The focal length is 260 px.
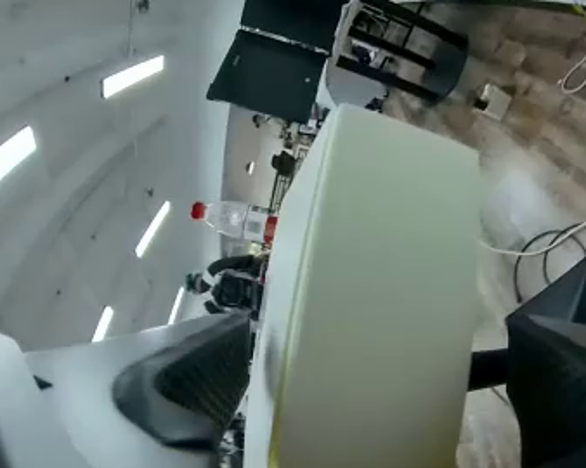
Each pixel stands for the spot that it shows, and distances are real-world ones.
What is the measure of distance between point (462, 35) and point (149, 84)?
4.33 meters

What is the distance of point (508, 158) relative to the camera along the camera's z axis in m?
0.74

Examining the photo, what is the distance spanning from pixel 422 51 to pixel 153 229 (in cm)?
443.1

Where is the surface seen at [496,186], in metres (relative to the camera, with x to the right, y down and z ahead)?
(0.776, -0.165, 0.793)

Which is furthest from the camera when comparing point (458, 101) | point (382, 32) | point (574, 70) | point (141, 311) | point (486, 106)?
point (141, 311)

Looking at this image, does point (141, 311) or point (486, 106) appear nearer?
point (486, 106)

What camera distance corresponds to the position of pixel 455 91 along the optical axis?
1127 mm

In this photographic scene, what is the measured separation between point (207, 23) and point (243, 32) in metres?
3.44

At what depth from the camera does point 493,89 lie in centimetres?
71.6

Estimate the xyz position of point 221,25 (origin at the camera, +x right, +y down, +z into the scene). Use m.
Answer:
(-1.328, -3.117, 3.405)

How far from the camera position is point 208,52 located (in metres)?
3.75

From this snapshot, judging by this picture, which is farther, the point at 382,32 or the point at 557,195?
the point at 382,32

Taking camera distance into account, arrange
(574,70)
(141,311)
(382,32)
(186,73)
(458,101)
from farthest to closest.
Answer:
(141,311)
(186,73)
(382,32)
(458,101)
(574,70)

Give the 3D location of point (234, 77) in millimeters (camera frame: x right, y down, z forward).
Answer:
(-291, -673, 1063)

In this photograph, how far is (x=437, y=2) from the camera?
4.571ft

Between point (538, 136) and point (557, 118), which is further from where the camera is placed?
point (538, 136)

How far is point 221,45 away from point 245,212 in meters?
4.45

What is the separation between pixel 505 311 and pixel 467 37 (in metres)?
1.51

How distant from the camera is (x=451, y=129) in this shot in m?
1.14

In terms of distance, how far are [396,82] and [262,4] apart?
2.840 feet

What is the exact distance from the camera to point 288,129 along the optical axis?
15.992ft

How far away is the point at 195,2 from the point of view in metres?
3.17

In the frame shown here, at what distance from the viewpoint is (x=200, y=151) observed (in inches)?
203.08
